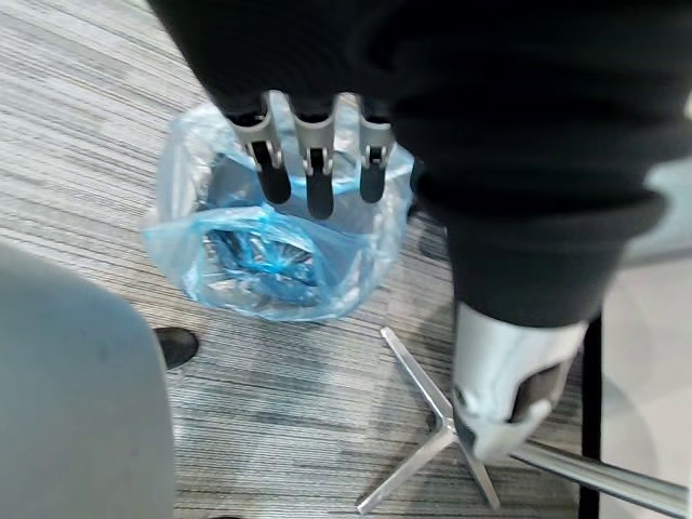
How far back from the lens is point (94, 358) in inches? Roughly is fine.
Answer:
5
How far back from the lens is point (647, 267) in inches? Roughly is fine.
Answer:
32
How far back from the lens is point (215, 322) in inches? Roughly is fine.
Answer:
22
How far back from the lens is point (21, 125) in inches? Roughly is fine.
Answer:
19
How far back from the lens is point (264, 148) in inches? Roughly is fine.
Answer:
6
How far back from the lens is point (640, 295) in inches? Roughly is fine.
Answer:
32
